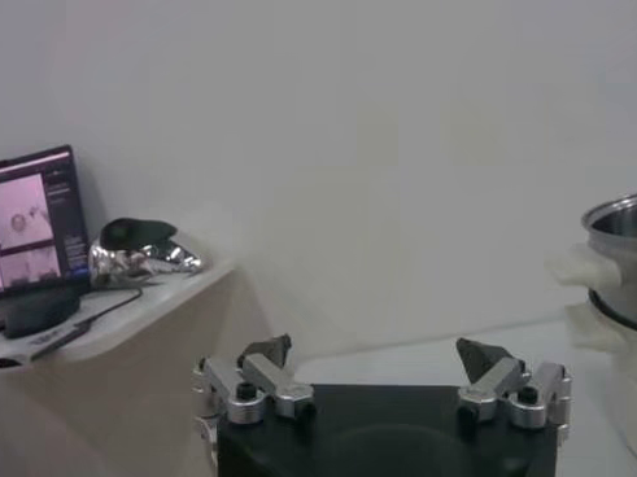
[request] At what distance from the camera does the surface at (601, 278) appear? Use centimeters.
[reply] The depth is 30.8 centimeters.
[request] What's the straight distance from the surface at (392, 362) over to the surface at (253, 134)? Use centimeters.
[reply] Straight line: 44.0 centimeters.
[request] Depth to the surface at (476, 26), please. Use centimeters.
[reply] Maybe 61.7 centimeters.
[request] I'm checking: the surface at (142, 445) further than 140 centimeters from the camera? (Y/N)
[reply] N
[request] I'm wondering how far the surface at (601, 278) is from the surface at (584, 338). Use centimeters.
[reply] I'd say 6.2 centimeters.
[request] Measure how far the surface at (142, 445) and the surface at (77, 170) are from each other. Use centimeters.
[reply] About 55.9 centimeters apart.
